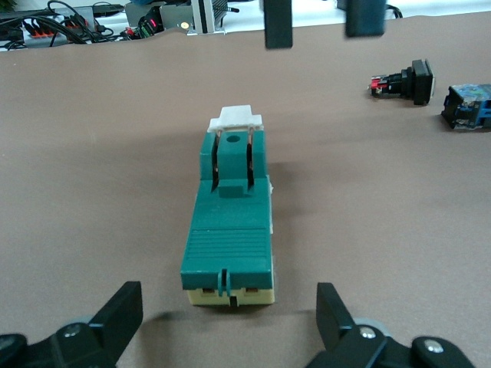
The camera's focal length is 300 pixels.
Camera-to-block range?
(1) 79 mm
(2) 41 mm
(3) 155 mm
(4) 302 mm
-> 3
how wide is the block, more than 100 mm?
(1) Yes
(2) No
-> 2
